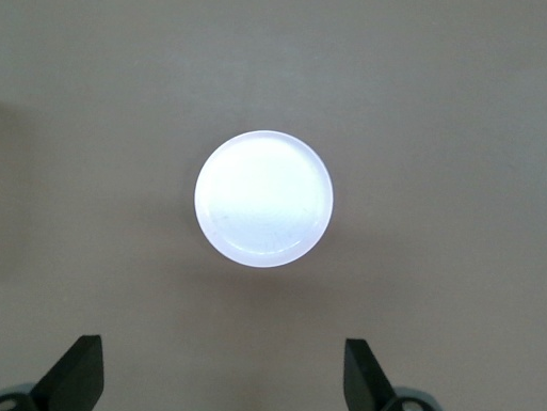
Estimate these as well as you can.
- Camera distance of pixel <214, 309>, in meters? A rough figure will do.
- 0.59 meters
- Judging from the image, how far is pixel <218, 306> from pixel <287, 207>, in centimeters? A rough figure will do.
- 17 centimeters
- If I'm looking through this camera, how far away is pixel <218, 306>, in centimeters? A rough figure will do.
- 59 centimeters
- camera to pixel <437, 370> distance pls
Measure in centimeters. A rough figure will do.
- 62 centimeters
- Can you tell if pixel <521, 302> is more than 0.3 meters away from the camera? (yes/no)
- yes
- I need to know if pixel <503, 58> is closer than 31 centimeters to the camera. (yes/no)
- no
